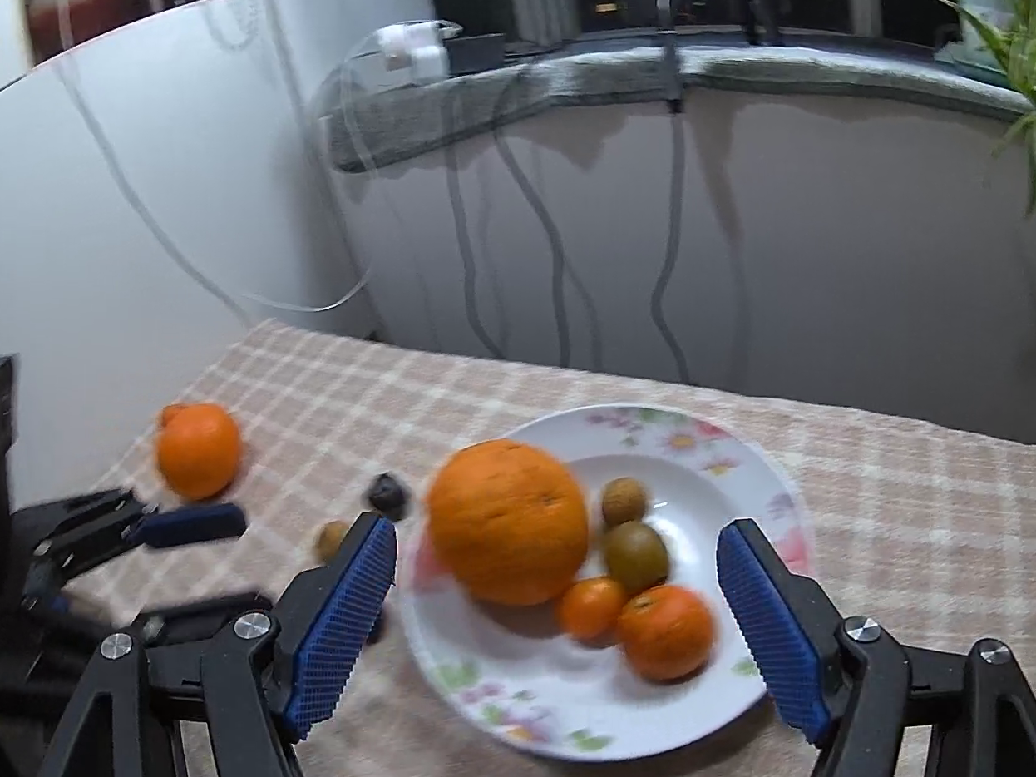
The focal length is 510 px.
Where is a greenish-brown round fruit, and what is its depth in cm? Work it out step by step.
Pixel: (633, 548)
Edges: (607, 568), (663, 543)
Size in the image = sqrt((663 - 607)^2 + (568 - 543)^2) = 61 px
True size: about 2.5 cm
Depth = focal length * true size / size in the image = 510 * 2.5 / 61 = 20.9 cm
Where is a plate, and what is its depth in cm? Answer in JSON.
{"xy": [550, 695], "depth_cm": 17.8}
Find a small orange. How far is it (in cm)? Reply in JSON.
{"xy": [666, 627], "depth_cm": 16.9}
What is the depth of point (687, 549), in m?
0.23
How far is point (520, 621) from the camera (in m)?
0.22
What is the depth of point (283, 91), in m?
0.49
